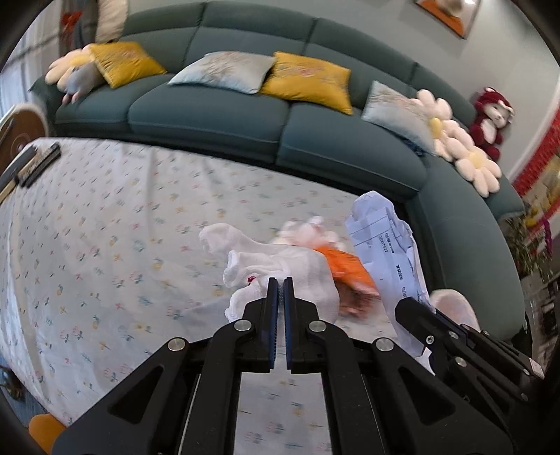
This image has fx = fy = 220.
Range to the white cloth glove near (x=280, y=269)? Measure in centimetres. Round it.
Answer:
Roughly 13cm.
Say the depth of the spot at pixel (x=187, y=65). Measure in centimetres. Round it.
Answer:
Roughly 96cm.
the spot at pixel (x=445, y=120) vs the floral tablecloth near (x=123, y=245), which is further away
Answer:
The spot at pixel (x=445, y=120).
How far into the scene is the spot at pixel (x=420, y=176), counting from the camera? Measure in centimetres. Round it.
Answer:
Roughly 84cm.
